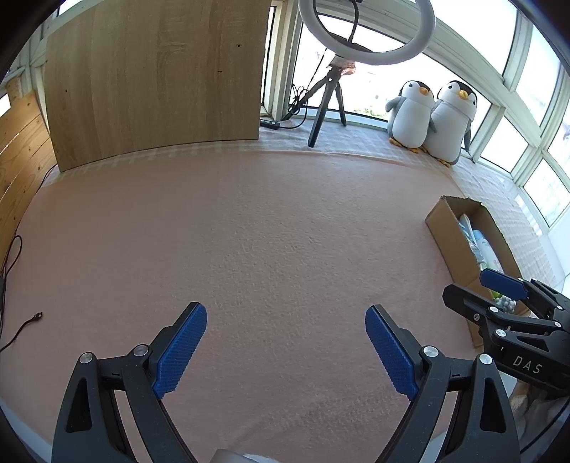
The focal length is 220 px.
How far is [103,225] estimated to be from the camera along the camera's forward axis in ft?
0.837

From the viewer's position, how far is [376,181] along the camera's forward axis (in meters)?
0.393

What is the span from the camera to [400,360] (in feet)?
0.223

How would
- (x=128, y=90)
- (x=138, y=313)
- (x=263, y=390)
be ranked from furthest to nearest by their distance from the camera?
(x=128, y=90)
(x=138, y=313)
(x=263, y=390)

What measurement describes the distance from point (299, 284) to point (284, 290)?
19 mm

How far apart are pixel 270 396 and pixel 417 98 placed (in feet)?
2.292

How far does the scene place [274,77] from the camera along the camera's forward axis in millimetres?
408

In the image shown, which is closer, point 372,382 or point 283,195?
point 372,382

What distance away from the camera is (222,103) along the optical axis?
0.353 m

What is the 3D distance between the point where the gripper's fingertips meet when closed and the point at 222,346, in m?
0.116

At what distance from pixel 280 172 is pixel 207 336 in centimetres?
28.2

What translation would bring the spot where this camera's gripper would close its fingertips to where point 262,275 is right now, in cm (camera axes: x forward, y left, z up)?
(12.0, 2.7, -0.3)

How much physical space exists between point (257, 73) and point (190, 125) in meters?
0.169

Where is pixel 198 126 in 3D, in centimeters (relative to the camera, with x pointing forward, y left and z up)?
(37.6, 17.9, 23.8)

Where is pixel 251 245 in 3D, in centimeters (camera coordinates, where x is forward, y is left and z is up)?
(27.2, 4.3, -0.3)

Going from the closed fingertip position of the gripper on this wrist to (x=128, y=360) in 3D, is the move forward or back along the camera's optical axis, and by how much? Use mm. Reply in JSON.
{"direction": "back", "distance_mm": 73}

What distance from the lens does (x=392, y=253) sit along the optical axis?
294mm

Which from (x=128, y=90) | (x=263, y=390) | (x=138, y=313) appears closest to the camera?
(x=263, y=390)

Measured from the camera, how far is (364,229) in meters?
0.313

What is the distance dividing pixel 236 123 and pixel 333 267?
34.0 centimetres

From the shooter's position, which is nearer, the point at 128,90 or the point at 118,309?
the point at 118,309

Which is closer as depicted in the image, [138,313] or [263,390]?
[263,390]

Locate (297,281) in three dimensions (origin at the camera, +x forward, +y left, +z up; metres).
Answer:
(0.252, -0.013, -0.045)

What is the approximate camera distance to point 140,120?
32.6cm

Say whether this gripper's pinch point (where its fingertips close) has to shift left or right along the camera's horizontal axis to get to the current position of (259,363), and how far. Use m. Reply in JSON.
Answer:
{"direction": "left", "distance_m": 0.026}

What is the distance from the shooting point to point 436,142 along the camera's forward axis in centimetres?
50.3

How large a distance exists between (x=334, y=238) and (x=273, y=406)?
22.1 cm
